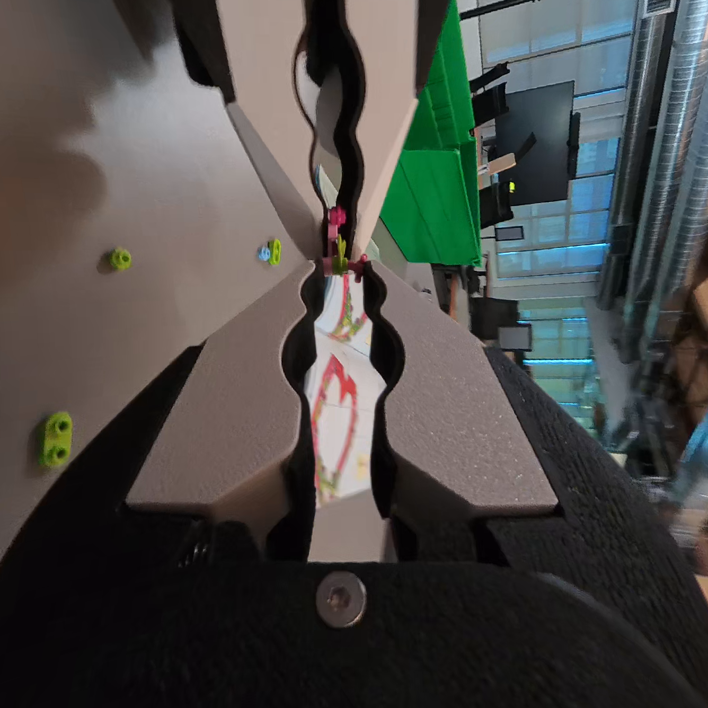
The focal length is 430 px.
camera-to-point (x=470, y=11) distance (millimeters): 2578
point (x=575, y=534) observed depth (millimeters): 65
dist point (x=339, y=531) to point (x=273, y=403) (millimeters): 310
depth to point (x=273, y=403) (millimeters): 83
